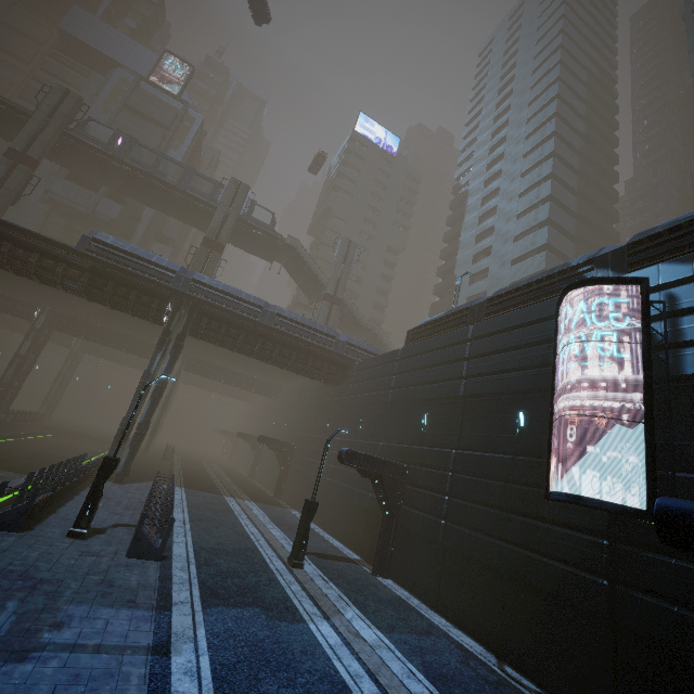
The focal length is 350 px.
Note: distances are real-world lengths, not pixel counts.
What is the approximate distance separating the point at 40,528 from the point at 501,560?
14766mm

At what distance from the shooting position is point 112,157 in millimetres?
34938

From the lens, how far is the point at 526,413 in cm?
1254

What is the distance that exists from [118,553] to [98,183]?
47.2 metres

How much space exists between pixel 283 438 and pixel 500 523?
28.4 metres

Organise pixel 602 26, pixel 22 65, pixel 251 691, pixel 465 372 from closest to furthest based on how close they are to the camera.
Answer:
pixel 251 691, pixel 465 372, pixel 602 26, pixel 22 65

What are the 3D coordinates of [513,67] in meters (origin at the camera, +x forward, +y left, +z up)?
(52.12, -25.00, 41.94)

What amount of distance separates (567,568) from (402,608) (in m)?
5.92

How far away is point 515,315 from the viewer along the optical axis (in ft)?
47.4

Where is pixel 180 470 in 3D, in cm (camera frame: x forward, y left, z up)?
(3344, 1604, -1186)

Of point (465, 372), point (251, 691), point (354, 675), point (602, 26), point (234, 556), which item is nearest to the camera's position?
point (251, 691)

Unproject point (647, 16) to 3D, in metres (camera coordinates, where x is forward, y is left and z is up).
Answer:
(73.38, -63.63, 69.82)

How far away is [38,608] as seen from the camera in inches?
277

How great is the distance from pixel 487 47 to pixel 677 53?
40.6 meters

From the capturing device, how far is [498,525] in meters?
11.8

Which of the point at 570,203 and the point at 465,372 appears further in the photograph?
the point at 570,203

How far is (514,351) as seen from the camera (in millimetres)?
13812

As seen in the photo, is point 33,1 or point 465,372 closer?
point 465,372

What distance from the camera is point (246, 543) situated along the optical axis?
15203mm

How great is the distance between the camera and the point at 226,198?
37.1m

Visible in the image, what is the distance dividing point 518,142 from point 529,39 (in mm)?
20499

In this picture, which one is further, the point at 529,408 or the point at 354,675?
the point at 529,408

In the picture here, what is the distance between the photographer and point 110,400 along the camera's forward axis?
69.1 m
